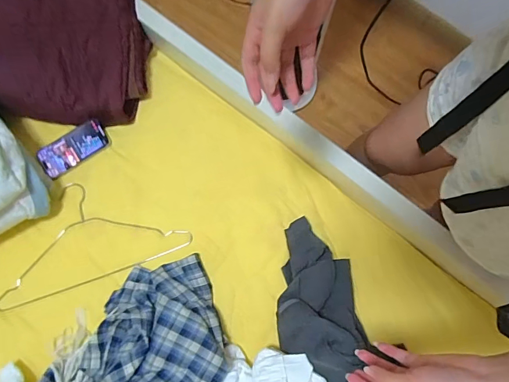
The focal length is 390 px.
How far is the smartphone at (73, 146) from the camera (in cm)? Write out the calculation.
Opposite edges: (42, 167), (104, 130)
Physical size parallel to the image plane ≈ 14.9 cm
Size in the image = √((104 − 42)² + (167 − 130)²) = 72 px
Distance from the camera = focal length × physical size / size in the image = 390 × 14.9 / 72 = 80.7 cm
